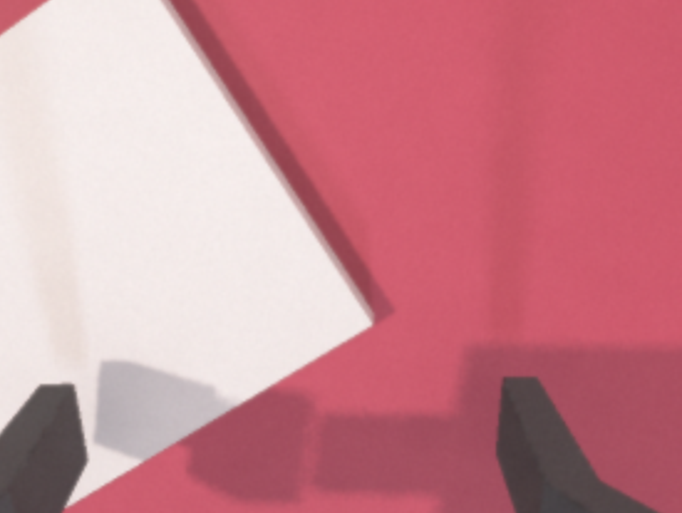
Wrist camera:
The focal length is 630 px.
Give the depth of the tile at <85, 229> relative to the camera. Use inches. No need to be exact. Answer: About 5 inches
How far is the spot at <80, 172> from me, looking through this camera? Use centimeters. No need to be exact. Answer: About 13 centimeters
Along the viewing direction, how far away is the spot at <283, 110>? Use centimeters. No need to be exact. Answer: About 13 centimeters
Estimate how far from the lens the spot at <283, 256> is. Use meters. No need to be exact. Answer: About 0.13 meters
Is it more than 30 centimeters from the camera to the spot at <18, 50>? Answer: No
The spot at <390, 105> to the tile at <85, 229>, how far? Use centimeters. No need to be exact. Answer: About 7 centimeters
